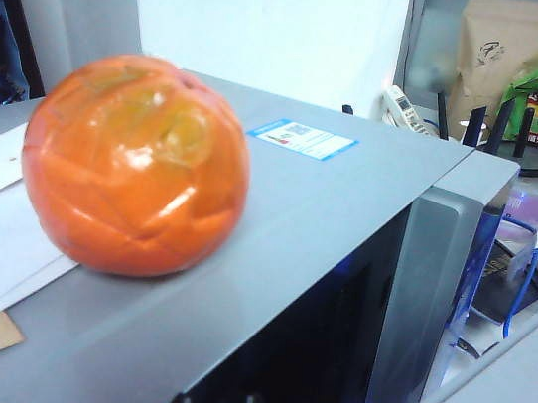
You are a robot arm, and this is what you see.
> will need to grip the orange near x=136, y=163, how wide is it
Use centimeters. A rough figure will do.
Roughly 8cm
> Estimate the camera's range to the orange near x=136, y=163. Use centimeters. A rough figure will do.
Roughly 13cm
